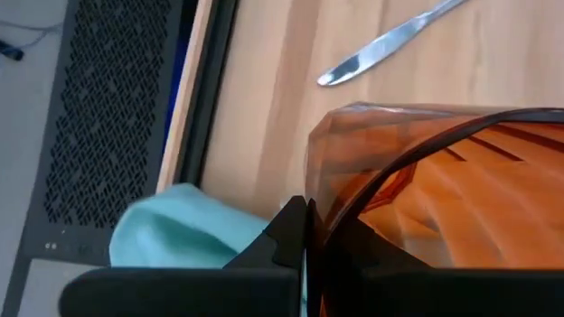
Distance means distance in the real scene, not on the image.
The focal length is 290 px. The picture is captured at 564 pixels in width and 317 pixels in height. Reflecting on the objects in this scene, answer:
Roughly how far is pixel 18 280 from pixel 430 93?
5.040ft

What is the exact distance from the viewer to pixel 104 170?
0.518 m

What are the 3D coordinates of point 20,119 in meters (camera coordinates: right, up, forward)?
(-1.104, 0.164, 1.224)

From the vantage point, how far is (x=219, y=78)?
0.283m

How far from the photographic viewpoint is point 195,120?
26.9 cm

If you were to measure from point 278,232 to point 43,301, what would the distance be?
56.79 inches

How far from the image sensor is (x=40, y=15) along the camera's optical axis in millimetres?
1276

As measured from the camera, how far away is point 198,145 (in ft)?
0.877

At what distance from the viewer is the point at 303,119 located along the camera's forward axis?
269mm

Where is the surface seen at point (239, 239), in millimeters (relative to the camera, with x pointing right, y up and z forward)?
(-28, -54, 195)

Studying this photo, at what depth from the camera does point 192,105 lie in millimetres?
268

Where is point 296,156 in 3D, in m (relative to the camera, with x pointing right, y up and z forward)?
(0.014, 0.002, 0.266)

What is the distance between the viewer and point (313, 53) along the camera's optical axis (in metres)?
0.275

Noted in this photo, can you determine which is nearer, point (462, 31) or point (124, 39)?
point (462, 31)

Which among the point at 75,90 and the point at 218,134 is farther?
the point at 75,90

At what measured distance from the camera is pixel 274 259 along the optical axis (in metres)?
0.061

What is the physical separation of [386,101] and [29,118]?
4.940ft

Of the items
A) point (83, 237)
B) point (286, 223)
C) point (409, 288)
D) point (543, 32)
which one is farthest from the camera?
point (83, 237)

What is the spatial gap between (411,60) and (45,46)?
1.557m

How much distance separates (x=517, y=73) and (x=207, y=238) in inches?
11.59

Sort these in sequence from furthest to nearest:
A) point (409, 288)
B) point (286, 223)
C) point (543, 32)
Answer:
point (543, 32), point (286, 223), point (409, 288)

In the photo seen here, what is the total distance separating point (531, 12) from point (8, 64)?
1750mm

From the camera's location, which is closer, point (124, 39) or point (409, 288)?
point (409, 288)
